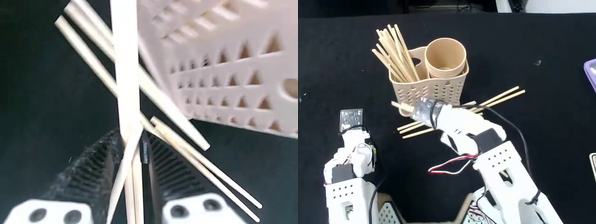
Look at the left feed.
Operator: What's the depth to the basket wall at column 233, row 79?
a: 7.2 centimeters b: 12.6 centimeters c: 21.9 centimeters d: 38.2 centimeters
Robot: b: 12.6 centimeters
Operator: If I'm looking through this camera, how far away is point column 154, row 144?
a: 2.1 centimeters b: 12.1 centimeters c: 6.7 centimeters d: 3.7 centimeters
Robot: b: 12.1 centimeters
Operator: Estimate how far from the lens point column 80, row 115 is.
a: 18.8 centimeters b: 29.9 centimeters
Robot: a: 18.8 centimeters
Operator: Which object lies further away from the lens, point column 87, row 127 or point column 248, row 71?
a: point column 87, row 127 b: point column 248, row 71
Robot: a: point column 87, row 127
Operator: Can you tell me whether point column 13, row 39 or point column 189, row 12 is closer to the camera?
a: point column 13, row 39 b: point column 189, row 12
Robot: b: point column 189, row 12
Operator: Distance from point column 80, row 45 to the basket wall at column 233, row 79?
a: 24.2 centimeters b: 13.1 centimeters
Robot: b: 13.1 centimeters
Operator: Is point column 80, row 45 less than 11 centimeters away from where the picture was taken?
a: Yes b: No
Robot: b: No
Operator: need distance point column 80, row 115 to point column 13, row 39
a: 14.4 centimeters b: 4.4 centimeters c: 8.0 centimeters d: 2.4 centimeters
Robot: c: 8.0 centimeters
